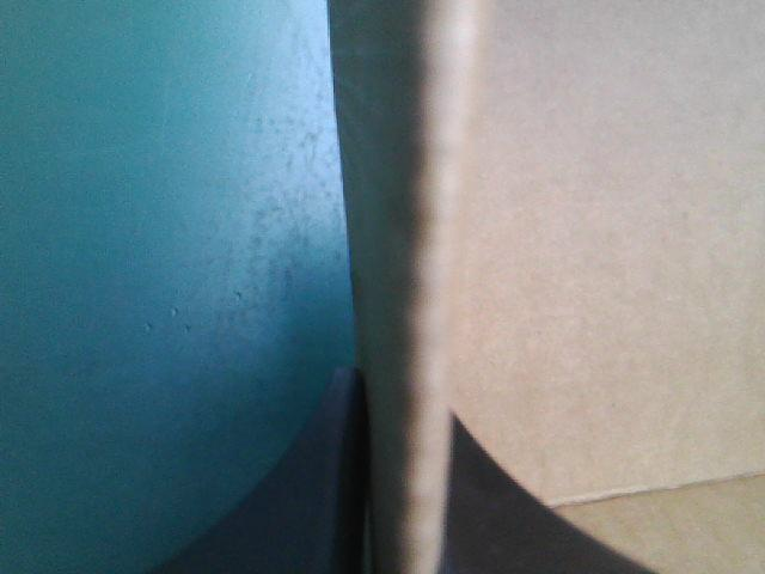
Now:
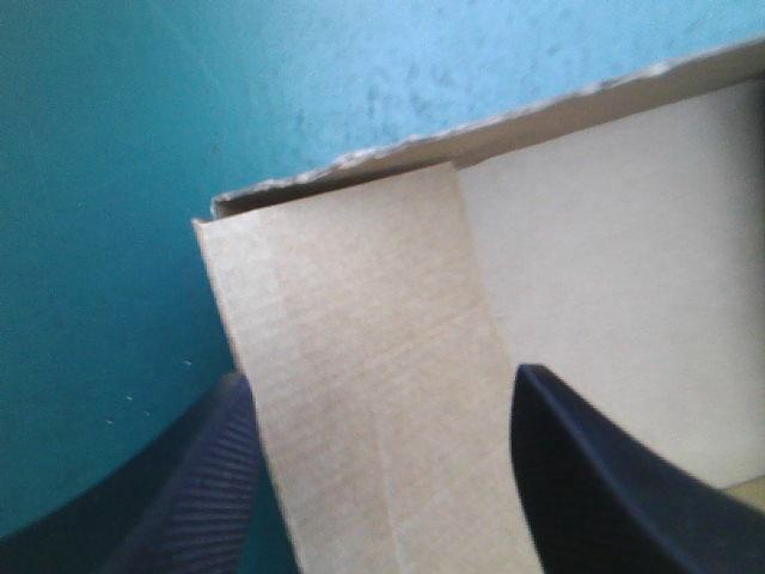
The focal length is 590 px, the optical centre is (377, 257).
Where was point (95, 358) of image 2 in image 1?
[138, 261]
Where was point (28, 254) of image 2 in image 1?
[116, 153]
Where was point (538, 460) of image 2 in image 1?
on the gripper
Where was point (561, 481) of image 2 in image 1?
on the gripper
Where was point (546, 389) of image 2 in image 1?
on the gripper
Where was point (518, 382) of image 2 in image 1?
on the gripper
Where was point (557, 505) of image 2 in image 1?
on the gripper
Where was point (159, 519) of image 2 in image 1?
on the gripper
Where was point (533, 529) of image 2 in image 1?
on the gripper
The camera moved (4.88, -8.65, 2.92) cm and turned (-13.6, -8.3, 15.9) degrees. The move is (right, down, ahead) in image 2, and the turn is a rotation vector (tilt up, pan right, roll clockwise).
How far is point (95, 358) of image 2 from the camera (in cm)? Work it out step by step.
In image 1: (138, 261)
Lens distortion: small
With the camera's turn undone = (138, 261) rotated by (13.6, 8.3, -15.9) degrees = (220, 176)
Shift in y = 176 − 358 = -182 px
Pixels from centre = 176 − 257 = -81 px
Depth = (focal length × move down − pixels from centre × move ahead) ÷ shift = (590 × (-8.65) − (-81) × 2.92) ÷ (-182) = (-5103.5 − (-236.52)) ÷ (-182) = -4866.98 ÷ (-182) = 26.7 cm
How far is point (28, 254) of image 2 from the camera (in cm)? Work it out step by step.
In image 1: (116, 153)
Lens distortion: small
With the camera's turn undone = (116, 153) rotated by (13.6, 8.3, -15.9) degrees = (163, 78)
Shift in y = 78 − 254 = -176 px
Pixels from centre = 78 − 257 = -179 px
Depth = (focal length × move down − pixels from centre × move ahead) ÷ shift = (590 × (-8.65) − (-179) × 2.92) ÷ (-176) = (-5103.5 − (-522.68)) ÷ (-176) = -4580.82 ÷ (-176) = 26.0 cm
